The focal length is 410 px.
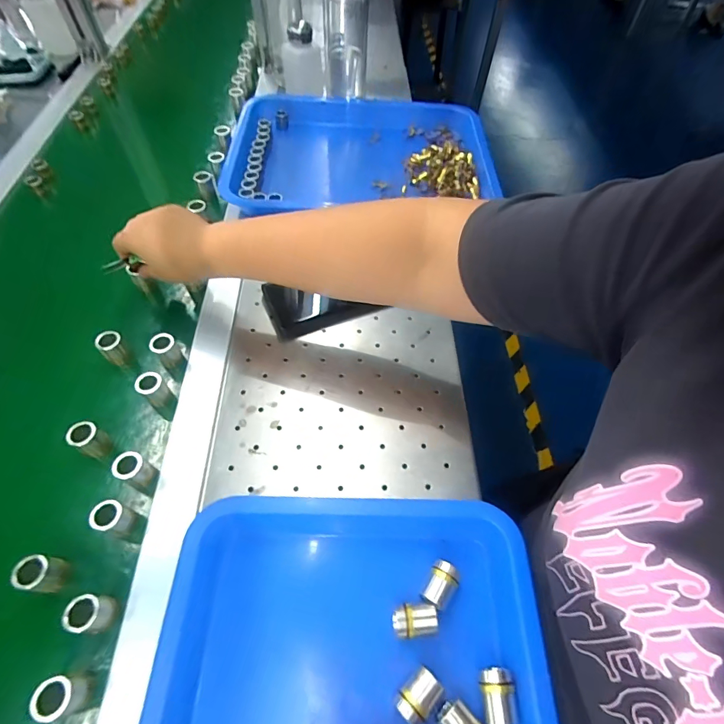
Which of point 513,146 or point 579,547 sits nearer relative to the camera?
point 579,547

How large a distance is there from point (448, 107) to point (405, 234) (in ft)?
1.626

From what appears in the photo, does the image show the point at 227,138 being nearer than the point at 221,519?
No

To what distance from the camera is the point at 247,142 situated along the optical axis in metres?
0.617

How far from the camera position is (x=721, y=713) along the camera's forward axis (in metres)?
0.166

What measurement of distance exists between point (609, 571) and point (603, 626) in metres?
0.032

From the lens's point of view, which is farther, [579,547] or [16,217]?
[16,217]

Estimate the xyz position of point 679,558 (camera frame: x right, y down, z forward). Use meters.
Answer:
(0.152, 0.094, 0.186)

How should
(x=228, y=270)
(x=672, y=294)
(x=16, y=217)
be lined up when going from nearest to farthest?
(x=672, y=294)
(x=228, y=270)
(x=16, y=217)

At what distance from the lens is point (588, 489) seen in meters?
0.223

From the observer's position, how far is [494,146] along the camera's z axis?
6.700 ft

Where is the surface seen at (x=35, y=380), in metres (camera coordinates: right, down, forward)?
(-0.379, 0.023, 0.483)

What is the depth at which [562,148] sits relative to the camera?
2109 mm

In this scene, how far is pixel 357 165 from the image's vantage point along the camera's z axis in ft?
2.189

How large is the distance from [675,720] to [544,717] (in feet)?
0.325

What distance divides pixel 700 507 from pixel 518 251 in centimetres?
16.5

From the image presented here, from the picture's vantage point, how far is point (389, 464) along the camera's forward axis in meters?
0.371

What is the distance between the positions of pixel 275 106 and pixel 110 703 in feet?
2.523

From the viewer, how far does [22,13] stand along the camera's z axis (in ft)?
2.635

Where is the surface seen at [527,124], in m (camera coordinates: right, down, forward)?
(0.869, -1.237, 2.154)

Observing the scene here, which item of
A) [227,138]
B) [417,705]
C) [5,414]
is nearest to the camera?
[417,705]

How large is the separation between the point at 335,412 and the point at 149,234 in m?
0.246

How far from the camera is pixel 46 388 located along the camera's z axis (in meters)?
0.486
